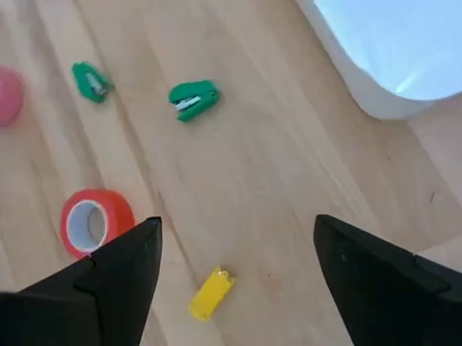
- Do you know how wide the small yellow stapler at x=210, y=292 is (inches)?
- 0.7 in
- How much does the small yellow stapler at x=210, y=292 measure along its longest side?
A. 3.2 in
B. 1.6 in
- B
